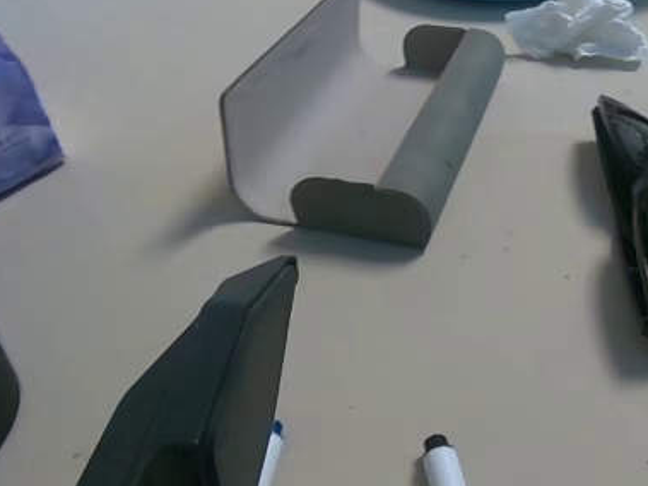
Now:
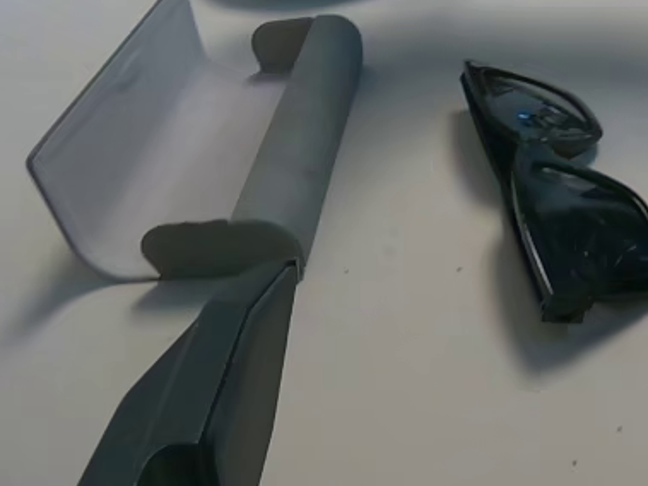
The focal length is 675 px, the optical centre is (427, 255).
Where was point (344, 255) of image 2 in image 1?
[463, 242]
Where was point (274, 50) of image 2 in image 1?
[425, 50]
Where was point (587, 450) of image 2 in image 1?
out of view
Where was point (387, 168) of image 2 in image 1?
[511, 176]
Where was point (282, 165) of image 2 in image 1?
[427, 150]
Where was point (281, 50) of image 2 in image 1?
[432, 52]
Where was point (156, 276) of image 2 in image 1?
[293, 222]
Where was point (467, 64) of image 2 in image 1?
[603, 99]
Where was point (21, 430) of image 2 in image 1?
[162, 324]
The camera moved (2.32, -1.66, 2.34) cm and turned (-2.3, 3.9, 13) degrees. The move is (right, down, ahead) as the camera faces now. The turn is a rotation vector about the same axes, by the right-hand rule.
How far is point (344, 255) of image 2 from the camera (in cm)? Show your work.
In image 1: (463, 242)
Lens distortion: small
Corrected for the turn = (463, 242) rotated by (2.3, -3.9, -13) degrees = (411, 213)
Shift in x = 411 − 344 = 67 px
Pixels from centre = 411 − 427 = -16 px
Depth = (focal length × move right − pixels from centre × move ahead) / shift = (675 × 2.32 − (-16) × 2.34) / 67 = (1566 − (-37.44)) / 67 = 1603.44 / 67 = 23.9 cm
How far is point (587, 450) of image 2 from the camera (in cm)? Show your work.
In image 1: out of view, so can't triangulate
Depth by eye ≈ 17.6 cm
